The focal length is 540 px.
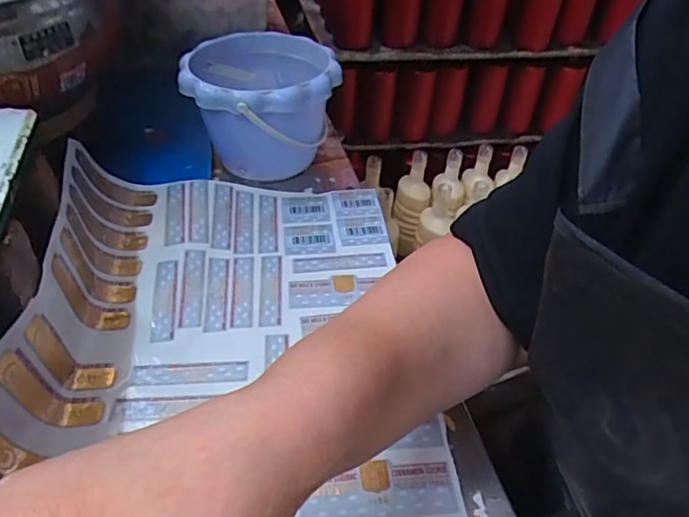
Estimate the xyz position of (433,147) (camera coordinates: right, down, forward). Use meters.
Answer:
(0.220, -0.277, 1.352)

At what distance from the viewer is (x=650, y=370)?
211mm

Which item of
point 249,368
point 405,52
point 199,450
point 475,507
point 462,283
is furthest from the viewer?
point 405,52

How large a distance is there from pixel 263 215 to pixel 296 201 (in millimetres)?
40

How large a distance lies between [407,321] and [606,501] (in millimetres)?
117

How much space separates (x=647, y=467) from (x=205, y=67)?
0.513 meters

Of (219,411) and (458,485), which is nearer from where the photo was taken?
(219,411)

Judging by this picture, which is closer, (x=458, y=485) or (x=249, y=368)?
(x=458, y=485)

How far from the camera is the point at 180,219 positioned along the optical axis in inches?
19.56

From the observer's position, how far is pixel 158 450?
160mm

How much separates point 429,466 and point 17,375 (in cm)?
26.3

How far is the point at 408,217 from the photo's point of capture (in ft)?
4.141

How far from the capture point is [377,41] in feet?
4.147

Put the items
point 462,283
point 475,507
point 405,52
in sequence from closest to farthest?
point 462,283, point 475,507, point 405,52

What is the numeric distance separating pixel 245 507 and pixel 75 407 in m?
0.267

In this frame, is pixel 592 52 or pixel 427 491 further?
pixel 592 52

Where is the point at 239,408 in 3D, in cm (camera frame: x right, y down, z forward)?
(-3.4, 4.9, 17.7)

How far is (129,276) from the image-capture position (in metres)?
0.461

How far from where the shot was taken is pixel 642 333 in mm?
210

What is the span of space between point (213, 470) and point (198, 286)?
32.0 cm

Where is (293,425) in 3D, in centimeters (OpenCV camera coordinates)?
(-1.7, 5.4, 17.6)

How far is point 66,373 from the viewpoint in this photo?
382 mm

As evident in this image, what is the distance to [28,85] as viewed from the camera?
0.423 metres
